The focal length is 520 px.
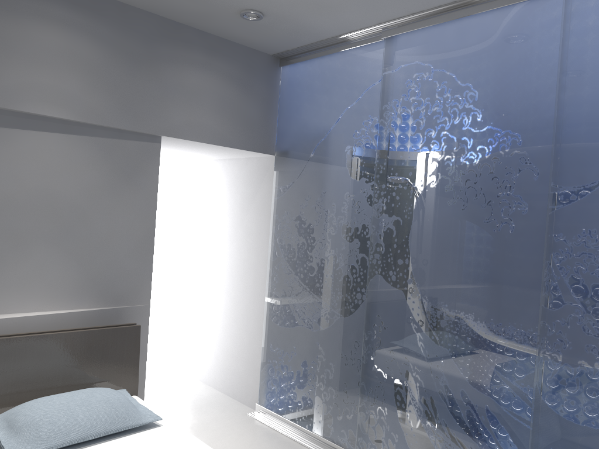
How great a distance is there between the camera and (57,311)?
2988mm

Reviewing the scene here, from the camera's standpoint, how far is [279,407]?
3.82 metres

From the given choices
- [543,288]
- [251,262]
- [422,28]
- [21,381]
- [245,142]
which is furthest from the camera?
[251,262]

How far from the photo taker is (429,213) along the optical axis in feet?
9.55

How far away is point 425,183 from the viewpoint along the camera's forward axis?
2.94 metres

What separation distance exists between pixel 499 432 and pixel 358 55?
237 cm

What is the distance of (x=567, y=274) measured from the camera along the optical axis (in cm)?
233

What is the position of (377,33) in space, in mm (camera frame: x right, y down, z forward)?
(493, -1208, 3272)

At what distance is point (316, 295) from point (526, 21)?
207 cm

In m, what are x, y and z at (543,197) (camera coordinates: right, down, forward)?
(1.15, -0.13, 2.45)

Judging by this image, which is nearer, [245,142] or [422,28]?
[422,28]

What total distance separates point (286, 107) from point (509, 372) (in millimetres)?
2390

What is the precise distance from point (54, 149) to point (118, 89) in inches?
20.6

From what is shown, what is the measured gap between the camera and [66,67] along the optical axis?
2.91m

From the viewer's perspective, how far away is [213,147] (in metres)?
3.74

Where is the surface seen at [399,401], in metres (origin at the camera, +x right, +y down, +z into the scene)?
(0.58, 1.03, 3.01)

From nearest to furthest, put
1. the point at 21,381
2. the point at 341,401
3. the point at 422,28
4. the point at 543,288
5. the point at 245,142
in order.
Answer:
the point at 543,288 → the point at 21,381 → the point at 422,28 → the point at 341,401 → the point at 245,142

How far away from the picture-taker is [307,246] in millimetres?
3674

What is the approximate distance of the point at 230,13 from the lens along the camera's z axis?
316 centimetres

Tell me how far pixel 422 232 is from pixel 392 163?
471 millimetres

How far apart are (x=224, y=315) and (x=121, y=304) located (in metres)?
1.30

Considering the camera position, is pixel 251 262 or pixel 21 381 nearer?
pixel 21 381

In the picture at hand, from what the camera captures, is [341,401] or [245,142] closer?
[341,401]
